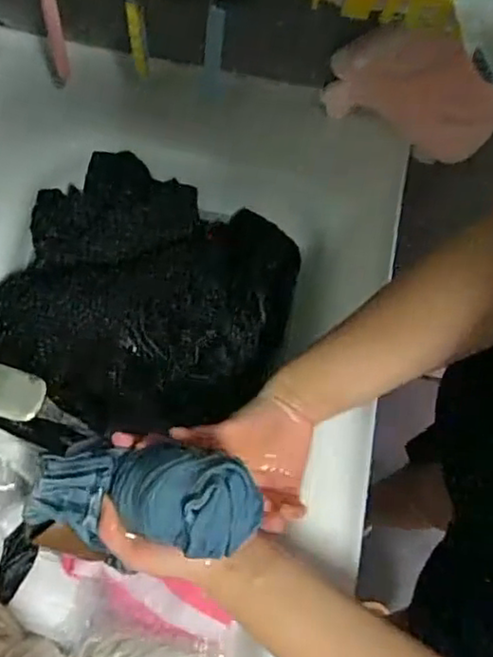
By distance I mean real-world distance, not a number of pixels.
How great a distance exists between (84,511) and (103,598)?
16.9cm

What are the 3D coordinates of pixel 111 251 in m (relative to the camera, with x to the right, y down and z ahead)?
(-0.137, -0.078, 0.656)

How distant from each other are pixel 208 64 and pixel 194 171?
10.9cm

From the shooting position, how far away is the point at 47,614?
57.5cm

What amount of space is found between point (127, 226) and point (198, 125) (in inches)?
5.41

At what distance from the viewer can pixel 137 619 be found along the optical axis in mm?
589

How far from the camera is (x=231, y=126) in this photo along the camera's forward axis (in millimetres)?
709

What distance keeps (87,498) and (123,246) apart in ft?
0.94

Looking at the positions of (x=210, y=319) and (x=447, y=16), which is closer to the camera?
(x=447, y=16)

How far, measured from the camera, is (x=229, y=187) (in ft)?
2.36

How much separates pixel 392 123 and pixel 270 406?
1.090 feet

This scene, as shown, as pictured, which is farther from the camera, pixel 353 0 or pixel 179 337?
pixel 179 337

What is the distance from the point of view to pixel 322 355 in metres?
0.52

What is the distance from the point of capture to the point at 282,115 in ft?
2.32

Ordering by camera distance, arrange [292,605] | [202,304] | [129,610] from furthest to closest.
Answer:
[202,304] → [129,610] → [292,605]

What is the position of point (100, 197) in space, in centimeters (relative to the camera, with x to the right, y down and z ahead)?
(-15.3, -13.8, 68.0)

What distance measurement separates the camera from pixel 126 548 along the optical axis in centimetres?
45.8

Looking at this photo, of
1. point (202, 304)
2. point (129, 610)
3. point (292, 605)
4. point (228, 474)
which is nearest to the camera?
point (228, 474)

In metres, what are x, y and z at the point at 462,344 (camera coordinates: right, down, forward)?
(0.152, 0.011, 0.481)

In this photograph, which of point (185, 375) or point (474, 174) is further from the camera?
point (474, 174)

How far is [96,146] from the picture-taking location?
2.278ft

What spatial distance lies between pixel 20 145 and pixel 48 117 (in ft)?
0.15

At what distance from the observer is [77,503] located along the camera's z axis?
0.46 m
